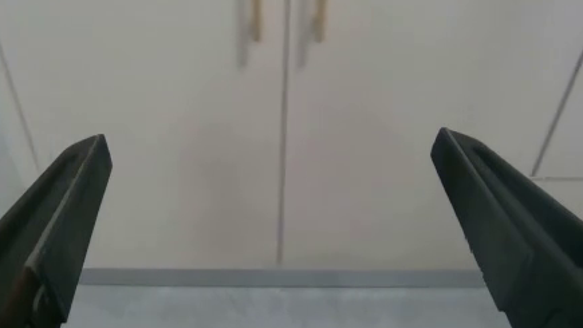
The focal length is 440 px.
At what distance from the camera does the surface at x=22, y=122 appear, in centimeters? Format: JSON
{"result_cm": 62.7}
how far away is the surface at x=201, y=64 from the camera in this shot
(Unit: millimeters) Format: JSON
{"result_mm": 600}
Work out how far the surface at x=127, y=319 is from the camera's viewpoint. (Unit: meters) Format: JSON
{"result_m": 0.831}
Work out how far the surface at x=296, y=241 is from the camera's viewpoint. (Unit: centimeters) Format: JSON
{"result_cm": 79.7}
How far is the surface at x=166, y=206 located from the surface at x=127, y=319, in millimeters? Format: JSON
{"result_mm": 276}
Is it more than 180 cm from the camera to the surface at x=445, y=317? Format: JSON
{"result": false}
